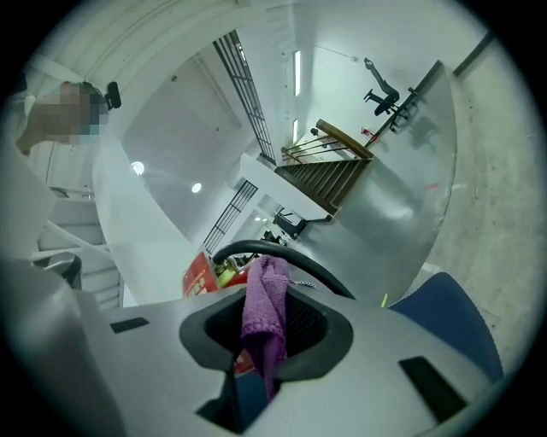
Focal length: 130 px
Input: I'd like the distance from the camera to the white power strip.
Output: The camera can't see the white power strip from here.
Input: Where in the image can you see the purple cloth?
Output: (267, 306)
